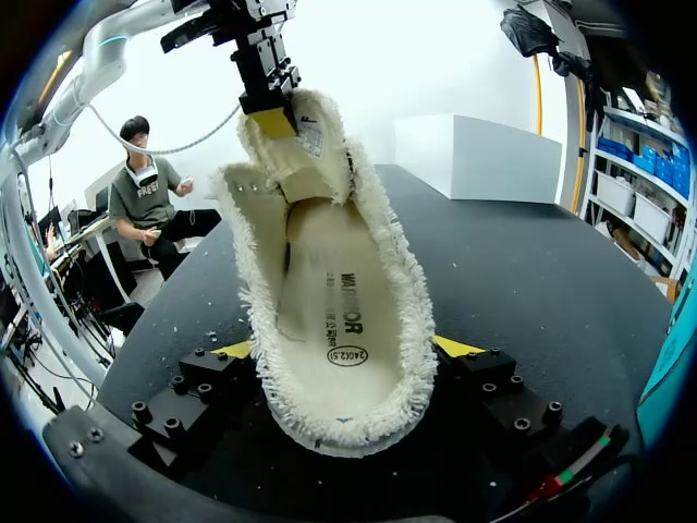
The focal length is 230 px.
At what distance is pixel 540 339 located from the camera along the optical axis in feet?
0.354

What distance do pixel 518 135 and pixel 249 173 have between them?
1.392 feet

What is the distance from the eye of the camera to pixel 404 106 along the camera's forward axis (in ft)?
3.988

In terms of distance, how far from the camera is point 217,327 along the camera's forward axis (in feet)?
0.454

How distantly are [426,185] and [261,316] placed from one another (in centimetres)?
41.6

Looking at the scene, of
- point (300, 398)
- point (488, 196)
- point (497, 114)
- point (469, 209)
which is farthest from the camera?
point (497, 114)

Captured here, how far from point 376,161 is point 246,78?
4.894 ft

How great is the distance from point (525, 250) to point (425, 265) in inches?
5.15

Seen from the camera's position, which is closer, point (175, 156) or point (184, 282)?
point (184, 282)

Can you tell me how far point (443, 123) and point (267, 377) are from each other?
1.311 ft

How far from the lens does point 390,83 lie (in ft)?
3.713

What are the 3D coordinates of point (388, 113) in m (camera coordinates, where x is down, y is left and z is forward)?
(-0.929, -0.241, 1.246)

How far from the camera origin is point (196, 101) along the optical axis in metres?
1.061

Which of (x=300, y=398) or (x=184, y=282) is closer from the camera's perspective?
(x=300, y=398)

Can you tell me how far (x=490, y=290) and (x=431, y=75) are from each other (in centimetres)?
160.0

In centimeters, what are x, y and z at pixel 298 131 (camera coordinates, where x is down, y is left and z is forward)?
(-7.6, 3.1, 11.9)

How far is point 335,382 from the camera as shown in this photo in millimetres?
80

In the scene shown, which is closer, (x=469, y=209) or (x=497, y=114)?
(x=469, y=209)

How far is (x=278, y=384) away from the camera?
0.064 metres

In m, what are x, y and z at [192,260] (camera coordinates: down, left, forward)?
(0.002, 0.186, 0.224)

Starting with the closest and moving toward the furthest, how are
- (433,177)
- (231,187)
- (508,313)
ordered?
(231,187), (508,313), (433,177)

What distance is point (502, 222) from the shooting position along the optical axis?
264 mm

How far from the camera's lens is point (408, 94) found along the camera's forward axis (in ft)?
3.835
